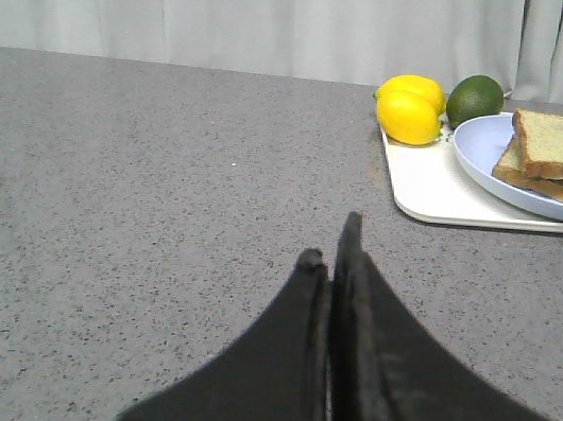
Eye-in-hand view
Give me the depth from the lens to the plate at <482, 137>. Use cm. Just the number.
63.5
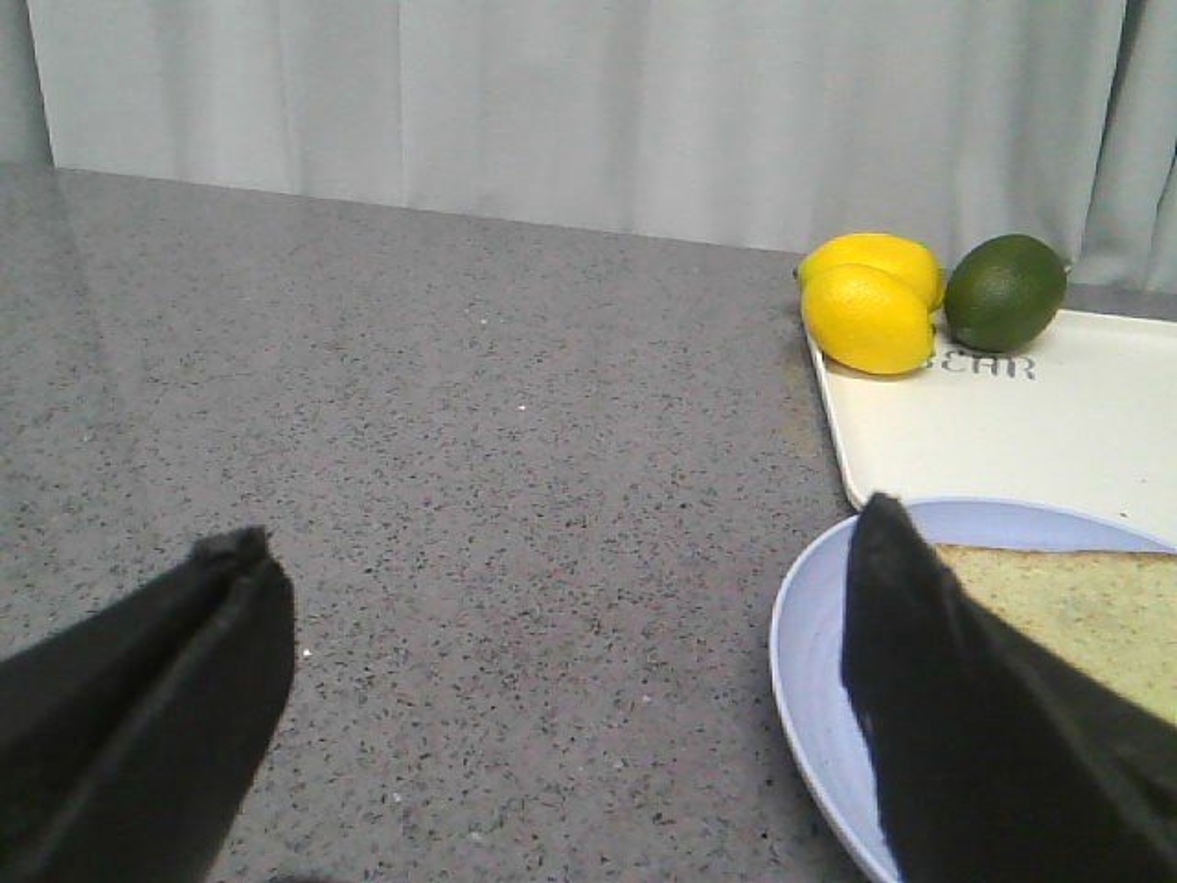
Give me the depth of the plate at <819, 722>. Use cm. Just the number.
30.7
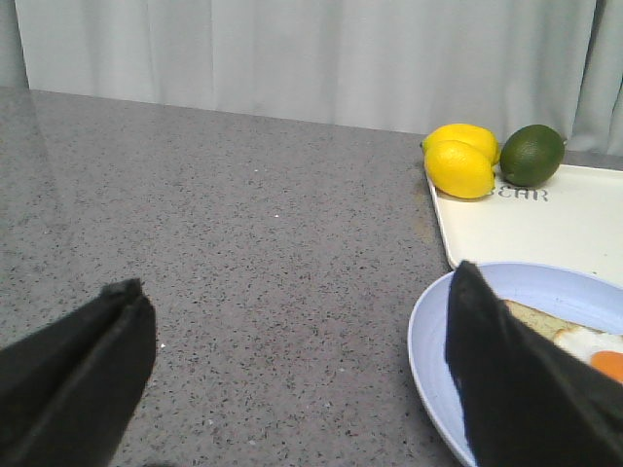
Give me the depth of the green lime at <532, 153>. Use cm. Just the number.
54.7
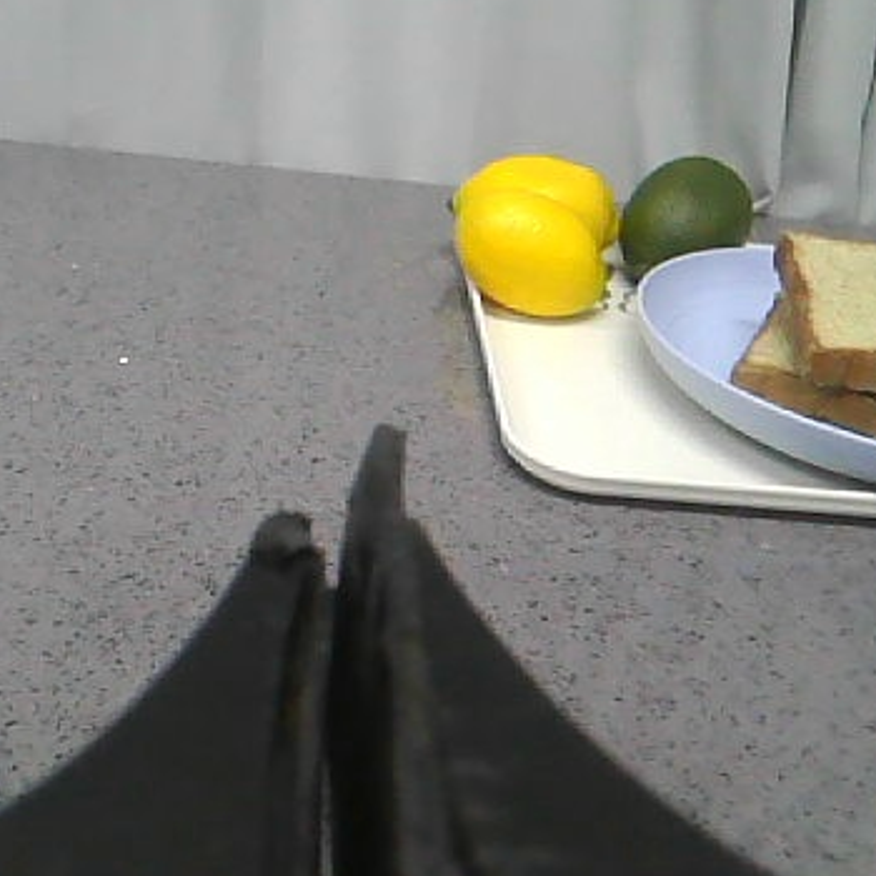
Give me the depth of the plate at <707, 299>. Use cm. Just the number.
63.7
